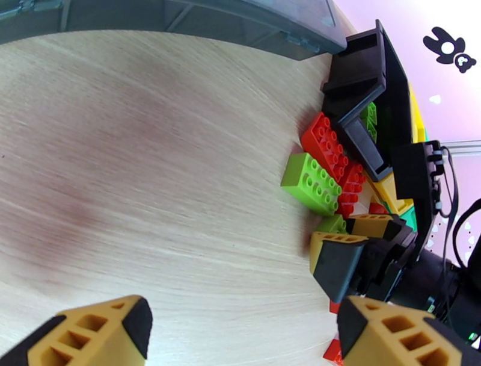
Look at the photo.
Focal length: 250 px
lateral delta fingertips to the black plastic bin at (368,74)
Right 127 millimetres
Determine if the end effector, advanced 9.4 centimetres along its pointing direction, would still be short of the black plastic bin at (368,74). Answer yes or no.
Yes
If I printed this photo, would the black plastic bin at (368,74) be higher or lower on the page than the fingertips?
Higher
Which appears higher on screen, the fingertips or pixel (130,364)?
The fingertips
